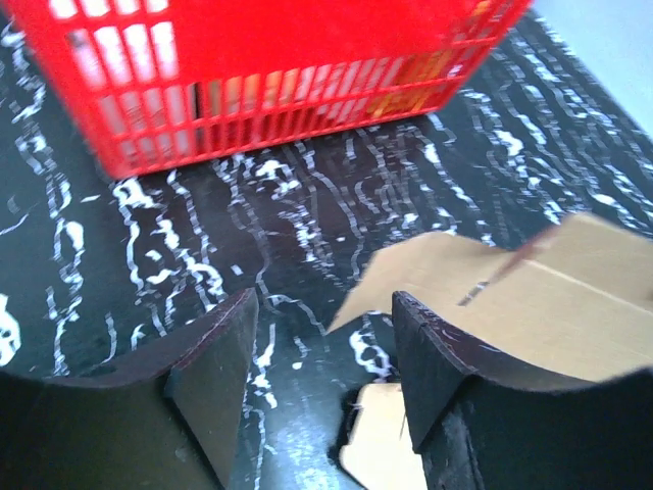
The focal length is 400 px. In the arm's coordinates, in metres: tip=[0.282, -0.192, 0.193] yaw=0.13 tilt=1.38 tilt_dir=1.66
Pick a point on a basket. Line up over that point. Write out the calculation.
Basket: at (168, 84)
Spot straight below the gripper: (268, 387)
Error right in the picture ≈ -0.096 m
Error up in the picture ≈ 0.172 m
Picture right, in the arm's axes = (cos(yaw), sin(yaw)) = (cos(0.13), sin(0.13)) = (0.992, 0.130)
Picture up, in the arm's axes = (-sin(yaw), cos(yaw)) = (-0.130, 0.992)
Move = error right * picture right + error up * picture up = -0.096 * (0.992, 0.130) + 0.172 * (-0.130, 0.992) = (-0.118, 0.158) m
New position = tip + move = (0.282, -0.192) + (-0.118, 0.158) = (0.164, -0.034) m
Distance to move = sqrt((-0.118)^2 + 0.158^2) = 0.197 m
Lined up before the move (within 0.02 m)? 0.197 >= 0.02, so no
